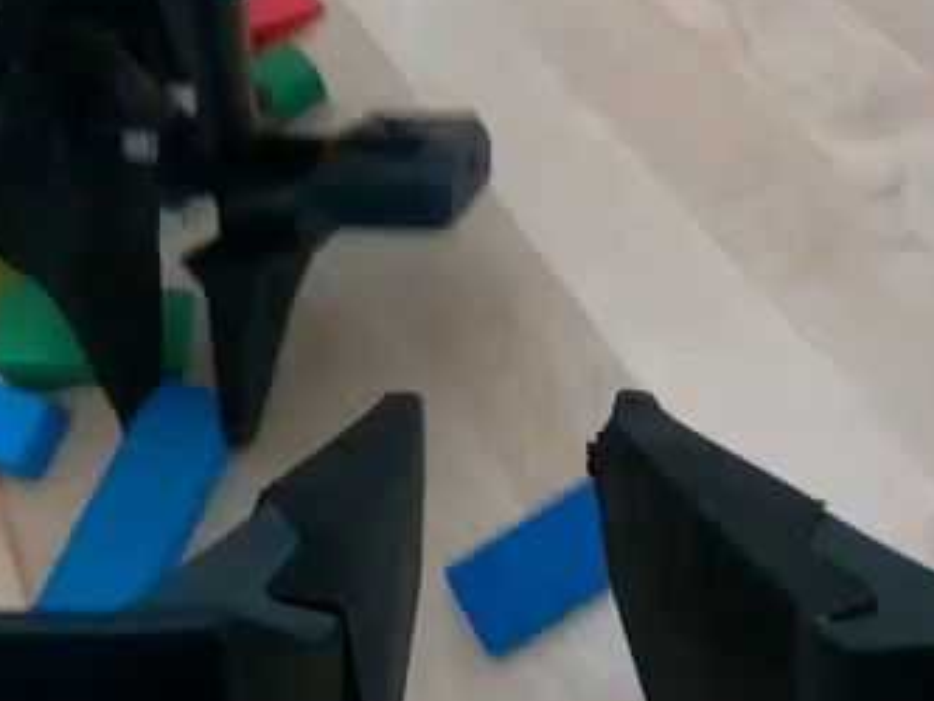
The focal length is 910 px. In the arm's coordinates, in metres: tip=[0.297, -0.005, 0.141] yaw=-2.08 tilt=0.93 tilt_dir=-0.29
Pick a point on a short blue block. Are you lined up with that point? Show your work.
Short blue block: pixel (531, 573)
Going straight down, the gripper lands at: (640, 627)
Offset right in the image ≈ -0.025 m
Offset up in the image ≈ 0.011 m
Image right, in the arm's axes = (cos(yaw), sin(yaw)) = (cos(-2.08), sin(-2.08)) = (-0.487, -0.873)
Image up, in the arm's axes = (-sin(yaw), cos(yaw)) = (0.873, -0.487)
Move = offset right * image right + offset up * image up = -0.025 * (-0.487, -0.873) + 0.011 * (0.873, -0.487) = (0.022, 0.016) m
Goal = tip + move = (0.297, -0.005) + (0.022, 0.016) = (0.319, 0.011) m
Distance to move = sqrt(0.022^2 + 0.016^2) = 0.027 m
Lined up (within 0.02 m)? 0.027 >= 0.02, so no
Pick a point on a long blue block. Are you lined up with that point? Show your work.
Long blue block: pixel (130, 514)
Going straight down, the gripper lands at: (640, 627)
Offset right in the image ≈ -0.140 m
Offset up in the image ≈ 0.033 m
Image right, in the arm's axes = (cos(yaw), sin(yaw)) = (cos(-2.08), sin(-2.08)) = (-0.487, -0.873)
Image up, in the arm's axes = (-sin(yaw), cos(yaw)) = (0.873, -0.487)
Move = offset right * image right + offset up * image up = -0.140 * (-0.487, -0.873) + 0.033 * (0.873, -0.487) = (0.097, 0.106) m
Goal = tip + move = (0.297, -0.005) + (0.097, 0.106) = (0.394, 0.101) m
Distance to move = sqrt(0.097^2 + 0.106^2) = 0.144 m
Lined up (within 0.02 m)? 0.144 >= 0.02, so no
